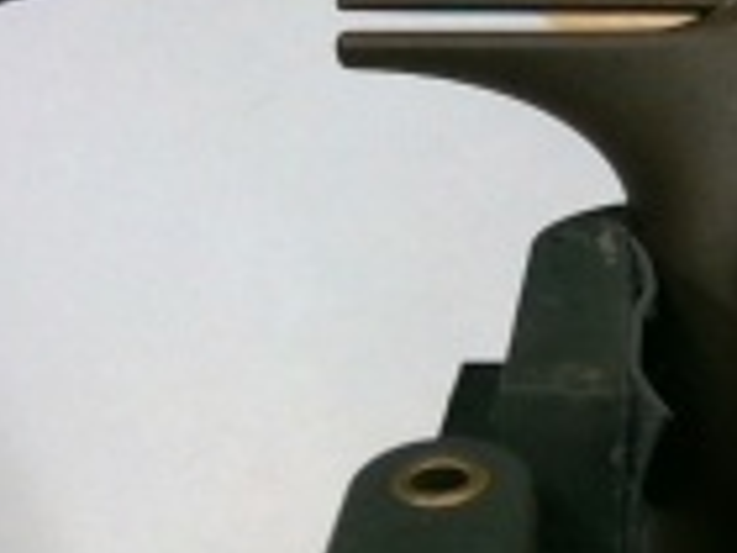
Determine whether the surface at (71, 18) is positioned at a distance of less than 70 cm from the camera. Yes
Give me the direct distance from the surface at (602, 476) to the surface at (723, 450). 2.2 cm
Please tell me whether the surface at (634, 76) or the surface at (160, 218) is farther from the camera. The surface at (160, 218)
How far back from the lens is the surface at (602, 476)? 7.3 cm
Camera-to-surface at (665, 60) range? 8.7 cm
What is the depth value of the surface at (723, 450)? 9.0 cm
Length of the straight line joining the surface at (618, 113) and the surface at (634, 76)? 0.3 cm
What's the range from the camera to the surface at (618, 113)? 8.9 cm
